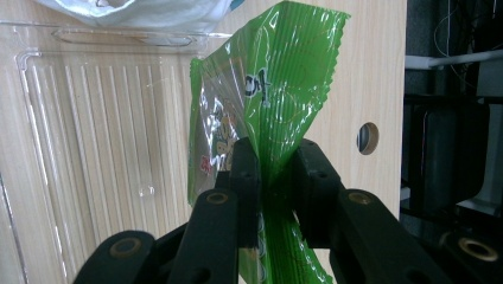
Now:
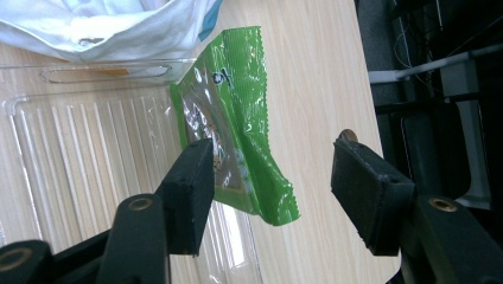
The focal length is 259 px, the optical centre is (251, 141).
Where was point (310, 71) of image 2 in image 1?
[343, 55]
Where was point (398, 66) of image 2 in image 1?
[433, 53]
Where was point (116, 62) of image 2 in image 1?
[137, 29]
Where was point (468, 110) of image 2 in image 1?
[498, 115]
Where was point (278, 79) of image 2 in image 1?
hidden
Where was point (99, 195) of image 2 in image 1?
[107, 162]
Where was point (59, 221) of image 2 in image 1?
[67, 184]
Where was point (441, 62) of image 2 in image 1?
[483, 55]
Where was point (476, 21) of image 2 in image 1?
out of view
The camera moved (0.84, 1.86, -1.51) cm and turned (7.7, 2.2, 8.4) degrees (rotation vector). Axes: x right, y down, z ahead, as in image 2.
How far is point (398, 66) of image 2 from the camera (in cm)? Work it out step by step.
In image 1: (433, 53)
Lens distortion: small
Without the rotation = (433, 53) rotated by (-7.7, -2.2, -8.4) degrees = (400, 69)
Parallax in y = 69 − 66 = 3 px, too small to triangulate
Estimated depth ≈ 152.8 cm
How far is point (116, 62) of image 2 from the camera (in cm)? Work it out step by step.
In image 1: (137, 29)
Lens distortion: small
Without the rotation = (137, 29) rotated by (-7.7, -2.2, -8.4) degrees = (118, 84)
Parallax in y = 84 − 62 = 22 px
Pixels from centre = 84 − 141 = -57 px
Depth = (focal length × move down − pixels from centre × move ahead) ÷ parallax = (259 × 1.86 − (-57) × (-1.51)) ÷ 22 = (481.74 − 86.07) ÷ 22 = 395.67 ÷ 22 = 18.0 cm
